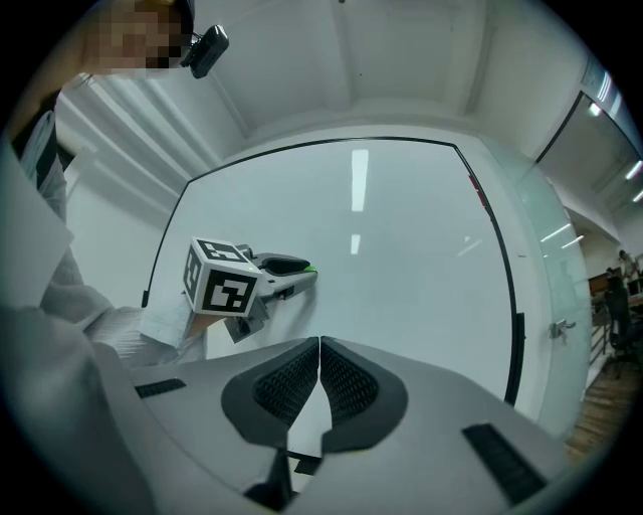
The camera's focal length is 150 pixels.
Estimate the extra distance from the camera to the surface at [264, 198] compared with the surface at [211, 327]. Use cm.
=> 9.1 cm.
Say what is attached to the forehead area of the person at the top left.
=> A dark, head-mounted device
Range to the surface at [324, 283] in cm?
=> 30.3 cm.
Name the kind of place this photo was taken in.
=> An indoor office or workspace
Compute the depth of the whiteboard at [402, 251] in camera coordinates. Use cm.
=> 29.2 cm.
Please tell me the depth of the surface at [453, 203] as seen from the camera. Use cm.
=> 29.9 cm.
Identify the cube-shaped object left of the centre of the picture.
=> It is a white cube with black-and-white square marker patterns on its faces.
